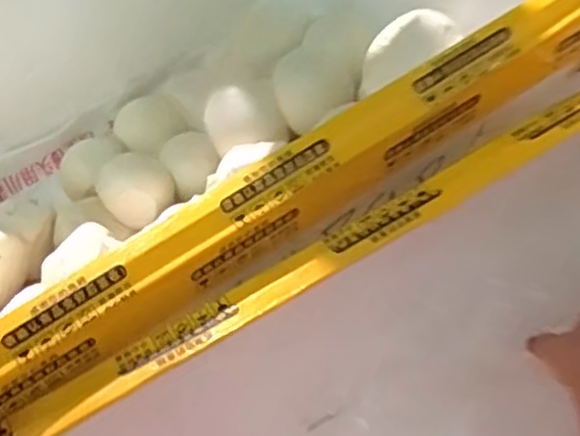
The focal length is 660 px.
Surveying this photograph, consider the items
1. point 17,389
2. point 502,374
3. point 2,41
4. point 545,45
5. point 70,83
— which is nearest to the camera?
point 17,389

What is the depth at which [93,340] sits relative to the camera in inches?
15.08

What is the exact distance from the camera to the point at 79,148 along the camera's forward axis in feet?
2.467

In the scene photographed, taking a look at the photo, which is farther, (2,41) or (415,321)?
(2,41)

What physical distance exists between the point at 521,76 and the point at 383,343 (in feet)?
0.746

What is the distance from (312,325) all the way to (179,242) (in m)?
0.207

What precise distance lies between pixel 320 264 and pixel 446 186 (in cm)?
9.8

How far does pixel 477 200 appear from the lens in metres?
0.549

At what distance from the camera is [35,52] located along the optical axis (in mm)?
755

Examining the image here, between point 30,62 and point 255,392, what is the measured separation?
1.559 ft

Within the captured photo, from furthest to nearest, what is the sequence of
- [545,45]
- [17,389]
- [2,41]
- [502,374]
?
1. [2,41]
2. [502,374]
3. [545,45]
4. [17,389]

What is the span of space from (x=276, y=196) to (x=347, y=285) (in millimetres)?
173

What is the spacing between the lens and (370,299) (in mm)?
564

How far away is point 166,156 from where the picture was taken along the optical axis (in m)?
0.753

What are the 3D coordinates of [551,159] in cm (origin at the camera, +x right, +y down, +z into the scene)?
(19.0, -4.1, 53.1)

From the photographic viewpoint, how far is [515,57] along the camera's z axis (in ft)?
1.573

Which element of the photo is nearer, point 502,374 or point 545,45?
point 545,45

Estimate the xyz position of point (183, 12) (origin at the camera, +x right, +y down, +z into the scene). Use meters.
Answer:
(-0.135, -0.252, 0.824)

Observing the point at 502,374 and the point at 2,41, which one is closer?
the point at 502,374

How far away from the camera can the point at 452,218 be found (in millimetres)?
551

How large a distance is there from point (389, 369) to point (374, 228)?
0.176 meters

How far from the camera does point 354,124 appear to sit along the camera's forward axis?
1.447 feet

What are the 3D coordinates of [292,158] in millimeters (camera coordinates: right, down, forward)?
(0, -37, 425)
